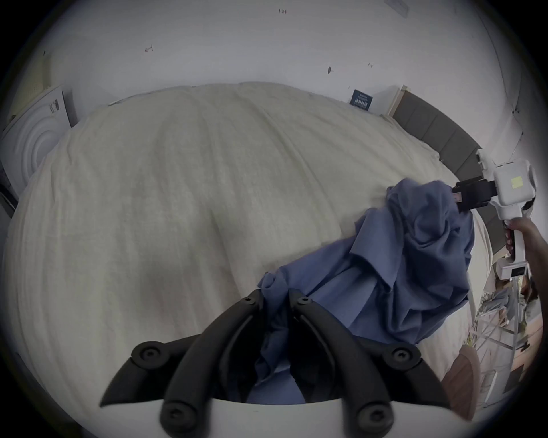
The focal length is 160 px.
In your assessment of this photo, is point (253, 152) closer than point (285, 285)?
No

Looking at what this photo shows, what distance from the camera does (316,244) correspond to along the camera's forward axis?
0.527ft

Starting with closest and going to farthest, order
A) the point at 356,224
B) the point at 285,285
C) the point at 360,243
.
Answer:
the point at 285,285, the point at 360,243, the point at 356,224

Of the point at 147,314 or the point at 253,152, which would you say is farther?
the point at 253,152

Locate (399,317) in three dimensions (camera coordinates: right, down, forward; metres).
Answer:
(0.123, 0.096, 0.109)

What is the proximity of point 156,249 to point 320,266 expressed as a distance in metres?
0.15

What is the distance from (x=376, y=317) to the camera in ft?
0.39

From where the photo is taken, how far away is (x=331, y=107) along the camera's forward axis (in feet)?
1.75

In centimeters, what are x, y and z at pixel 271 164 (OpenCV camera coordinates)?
(-0.4, -7.6, 21.5)

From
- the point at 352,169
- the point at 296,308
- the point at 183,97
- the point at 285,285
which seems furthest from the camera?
the point at 183,97

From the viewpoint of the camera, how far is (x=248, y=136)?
0.25m

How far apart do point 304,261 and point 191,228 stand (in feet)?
0.35

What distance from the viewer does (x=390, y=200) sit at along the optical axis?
7.59 inches

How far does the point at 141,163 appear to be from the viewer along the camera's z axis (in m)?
0.17

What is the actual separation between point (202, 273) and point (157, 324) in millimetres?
61

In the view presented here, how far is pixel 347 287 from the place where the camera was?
0.12 m

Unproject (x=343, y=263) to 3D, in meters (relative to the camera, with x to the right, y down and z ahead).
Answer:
(0.064, 0.040, 0.138)

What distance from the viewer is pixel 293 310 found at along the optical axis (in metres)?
0.08

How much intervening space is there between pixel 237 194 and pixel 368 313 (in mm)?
183

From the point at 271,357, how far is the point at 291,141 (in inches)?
11.49

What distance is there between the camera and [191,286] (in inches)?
4.54

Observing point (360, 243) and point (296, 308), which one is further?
point (360, 243)

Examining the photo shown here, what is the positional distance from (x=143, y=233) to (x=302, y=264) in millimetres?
153
